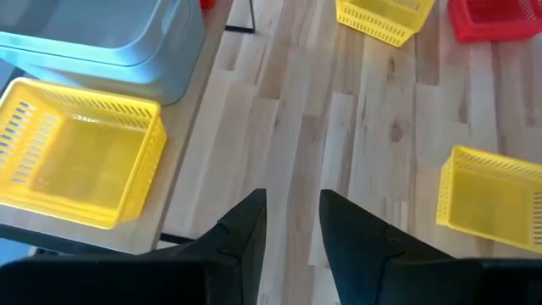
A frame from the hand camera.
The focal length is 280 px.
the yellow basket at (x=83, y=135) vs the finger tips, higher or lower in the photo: Higher
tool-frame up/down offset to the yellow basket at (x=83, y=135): Down 3 cm
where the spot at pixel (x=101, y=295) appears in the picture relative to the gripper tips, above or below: Below
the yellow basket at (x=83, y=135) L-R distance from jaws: Left 22 cm
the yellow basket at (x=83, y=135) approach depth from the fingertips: 19 cm
